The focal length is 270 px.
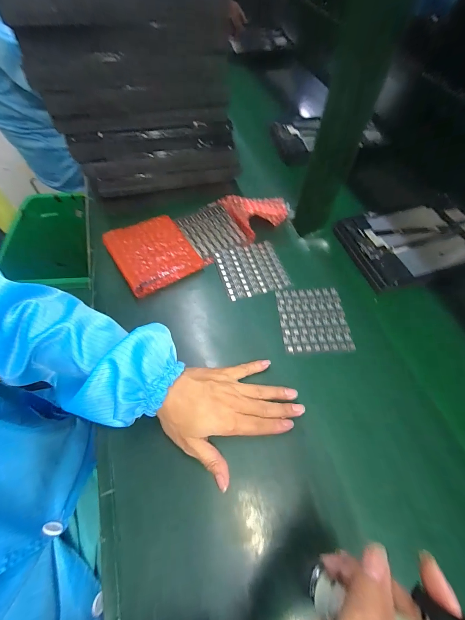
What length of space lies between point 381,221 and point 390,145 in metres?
0.466

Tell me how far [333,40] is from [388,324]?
1.298 meters

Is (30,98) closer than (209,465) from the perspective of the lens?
No

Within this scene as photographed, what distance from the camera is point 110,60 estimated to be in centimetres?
32.2

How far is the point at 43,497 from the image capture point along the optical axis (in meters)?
0.292

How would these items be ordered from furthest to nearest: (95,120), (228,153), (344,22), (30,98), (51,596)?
(344,22) > (30,98) > (228,153) > (95,120) > (51,596)

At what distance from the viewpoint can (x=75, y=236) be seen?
77.9 centimetres

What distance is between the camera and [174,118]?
38.9cm

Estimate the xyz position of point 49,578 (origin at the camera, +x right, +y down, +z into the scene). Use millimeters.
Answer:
(-183, 268, 268)

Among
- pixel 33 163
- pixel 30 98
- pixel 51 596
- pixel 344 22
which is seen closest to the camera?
pixel 51 596

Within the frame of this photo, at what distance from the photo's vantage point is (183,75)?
1.170 ft

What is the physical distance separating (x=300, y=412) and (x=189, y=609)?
0.202 meters

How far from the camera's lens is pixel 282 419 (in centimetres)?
30.3

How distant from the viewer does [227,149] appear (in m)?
0.434

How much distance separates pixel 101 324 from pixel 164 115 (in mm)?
308

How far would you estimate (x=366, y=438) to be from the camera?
1.004ft

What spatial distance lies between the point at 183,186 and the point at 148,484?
1.449 feet

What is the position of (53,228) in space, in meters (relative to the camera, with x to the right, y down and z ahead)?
(-0.504, -0.228, 0.756)

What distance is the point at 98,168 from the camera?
0.403 meters

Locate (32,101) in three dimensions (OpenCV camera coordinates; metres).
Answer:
(-0.543, -0.566, 0.727)

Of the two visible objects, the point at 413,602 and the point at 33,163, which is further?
the point at 33,163

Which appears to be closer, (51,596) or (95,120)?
(51,596)
